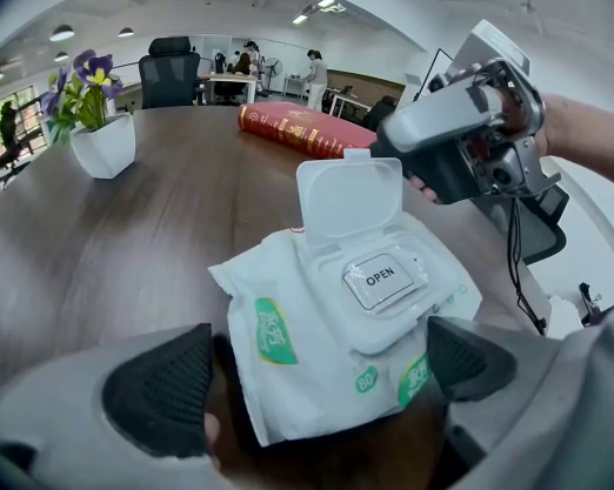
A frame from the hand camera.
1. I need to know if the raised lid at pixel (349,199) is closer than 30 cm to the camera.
yes
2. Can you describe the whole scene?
A dark wooden table holds a white and green pack of wipes, a red book-like object with gold markings and a potted plant with purple and yellow flowers. Gripper jaws reach in from the bottom, and a hand holds another gripper-like device on the right. Behind the table are an office chair, desks and several people in a bright room.
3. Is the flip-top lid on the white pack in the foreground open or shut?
Open
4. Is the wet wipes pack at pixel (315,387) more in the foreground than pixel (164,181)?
yes
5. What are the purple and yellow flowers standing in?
A white pot
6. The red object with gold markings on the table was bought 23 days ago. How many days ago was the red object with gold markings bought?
It was bought 23 days ago.
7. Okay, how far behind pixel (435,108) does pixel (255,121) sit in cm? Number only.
21.4
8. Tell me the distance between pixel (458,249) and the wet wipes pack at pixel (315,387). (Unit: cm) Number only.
26.9
